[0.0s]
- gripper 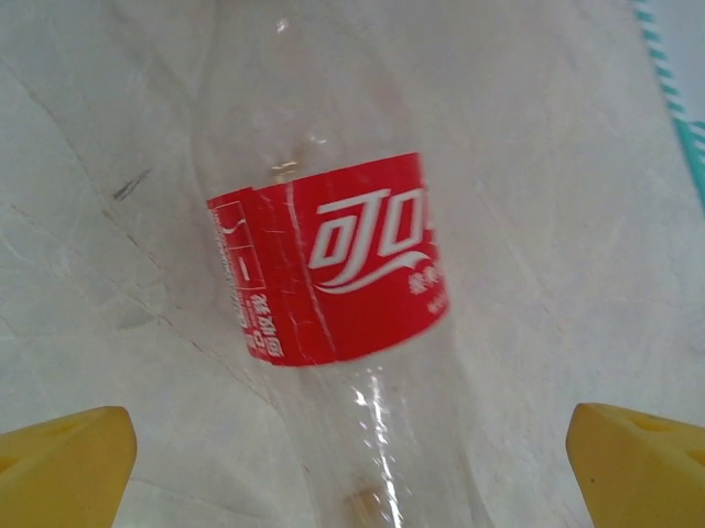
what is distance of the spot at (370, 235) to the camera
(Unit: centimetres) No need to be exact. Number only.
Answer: 10
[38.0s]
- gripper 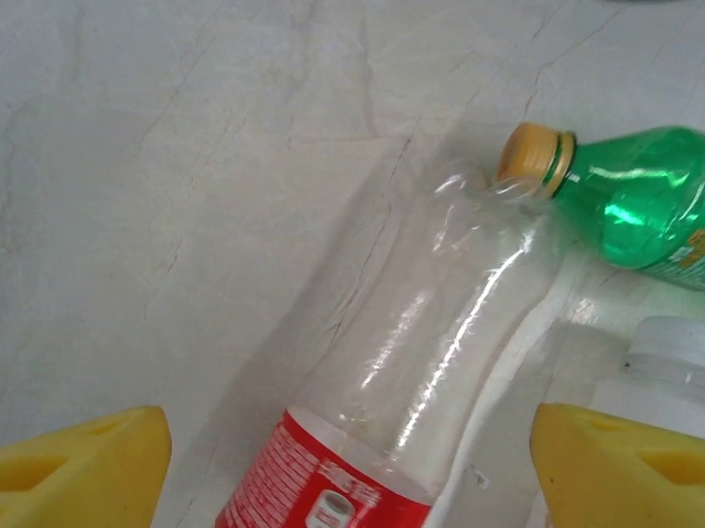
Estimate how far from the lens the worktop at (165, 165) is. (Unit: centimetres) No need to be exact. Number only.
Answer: 20
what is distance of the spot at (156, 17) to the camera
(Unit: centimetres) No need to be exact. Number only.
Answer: 21
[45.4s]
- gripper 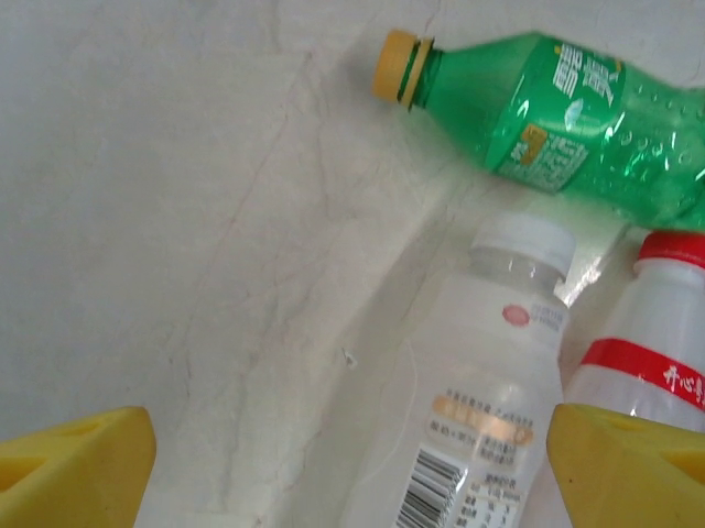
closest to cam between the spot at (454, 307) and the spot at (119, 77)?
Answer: spot at (454, 307)
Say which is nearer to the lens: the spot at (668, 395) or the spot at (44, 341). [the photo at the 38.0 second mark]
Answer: spot at (668, 395)
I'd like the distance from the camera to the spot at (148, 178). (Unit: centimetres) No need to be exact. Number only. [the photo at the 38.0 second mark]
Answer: 20
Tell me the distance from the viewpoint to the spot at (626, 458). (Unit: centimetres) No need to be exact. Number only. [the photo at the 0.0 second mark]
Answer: 7
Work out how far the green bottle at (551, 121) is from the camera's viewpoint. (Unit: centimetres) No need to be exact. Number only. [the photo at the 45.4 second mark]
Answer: 16
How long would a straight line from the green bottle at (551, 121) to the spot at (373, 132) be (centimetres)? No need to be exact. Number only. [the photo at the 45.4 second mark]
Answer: 9
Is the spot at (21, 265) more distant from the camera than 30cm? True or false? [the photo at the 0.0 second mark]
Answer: false
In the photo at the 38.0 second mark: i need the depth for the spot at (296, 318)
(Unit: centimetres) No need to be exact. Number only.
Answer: 19
